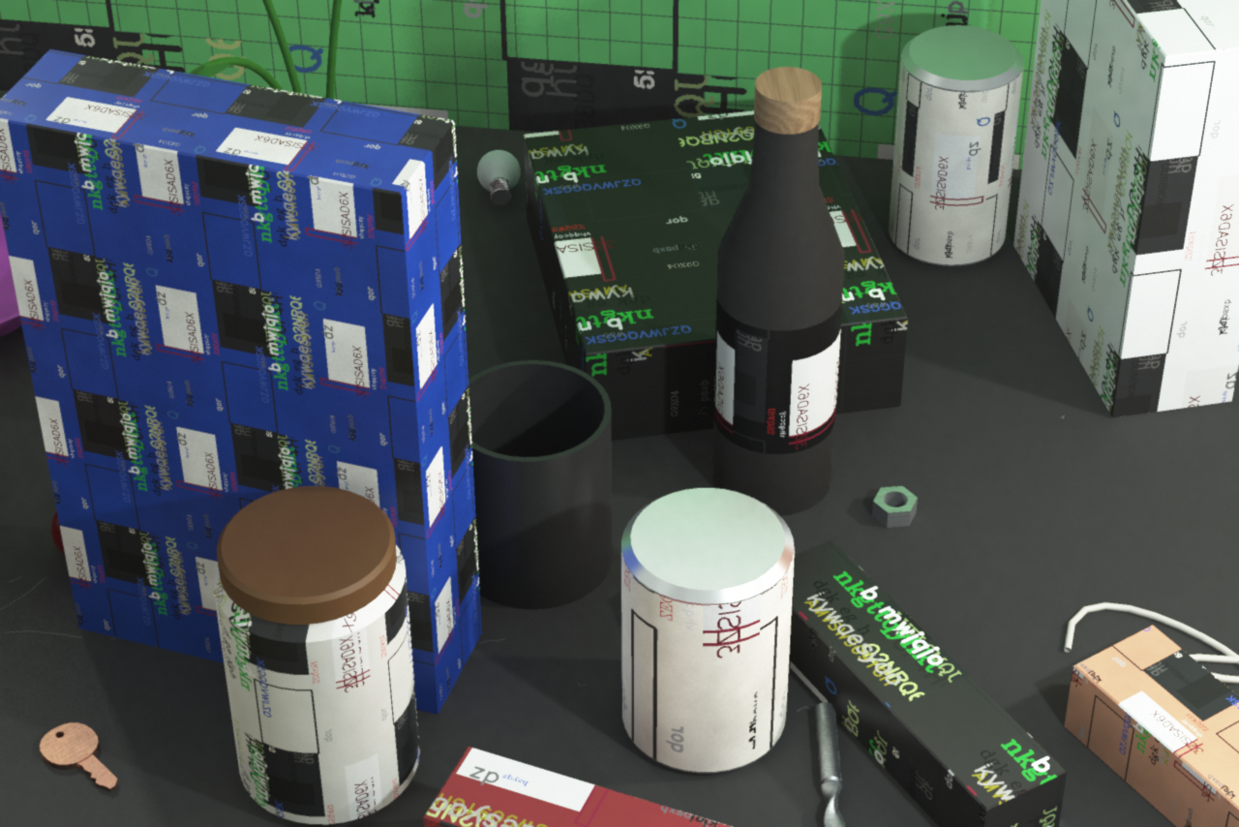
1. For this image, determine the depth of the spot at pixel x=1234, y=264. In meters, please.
About 1.278 meters.
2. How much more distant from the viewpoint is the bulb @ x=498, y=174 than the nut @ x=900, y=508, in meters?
About 0.218 meters.
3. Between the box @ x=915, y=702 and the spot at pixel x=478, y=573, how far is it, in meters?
About 0.211 meters.
